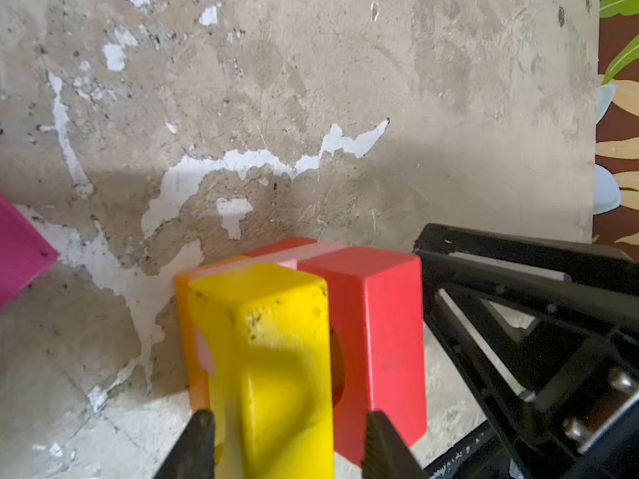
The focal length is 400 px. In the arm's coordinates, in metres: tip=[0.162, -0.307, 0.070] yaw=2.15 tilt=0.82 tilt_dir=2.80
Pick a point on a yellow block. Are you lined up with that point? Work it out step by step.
Yellow block: pixel (264, 382)
Spot straight below the gripper: (269, 430)
Error right in the picture: about -0.003 m
Error up in the picture: about 0.012 m
Picture right, in the arm's axes = (cos(yaw), sin(yaw)) = (cos(2.15), sin(2.15)) = (-0.547, 0.837)
Picture up, in the arm's axes = (-sin(yaw), cos(yaw)) = (-0.837, -0.547)
Move = error right * picture right + error up * picture up = -0.003 * (-0.547, 0.837) + 0.012 * (-0.837, -0.547) = (-0.008, -0.009) m
Goal = tip + move = (0.162, -0.307) + (-0.008, -0.009) = (0.154, -0.316) m
Length of the move = sqrt((-0.008)^2 + (-0.009)^2) = 0.012 m
Lined up (within 0.02 m)? 0.012 < 0.02, so yes
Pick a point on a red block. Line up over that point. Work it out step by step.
Red block: pixel (375, 340)
Spot straight below the gripper: (269, 430)
Error right in the picture: about 0.037 m
Error up in the picture: about 0.015 m
Picture right, in the arm's axes = (cos(yaw), sin(yaw)) = (cos(2.15), sin(2.15)) = (-0.547, 0.837)
Picture up, in the arm's axes = (-sin(yaw), cos(yaw)) = (-0.837, -0.547)
Move = error right * picture right + error up * picture up = 0.037 * (-0.547, 0.837) + 0.015 * (-0.837, -0.547) = (-0.033, 0.023) m
Goal = tip + move = (0.162, -0.307) + (-0.033, 0.023) = (0.129, -0.284) m
Length of the move = sqrt((-0.033)^2 + 0.023^2) = 0.040 m
Already lined up (within 0.02 m)? 0.040 >= 0.02, so no
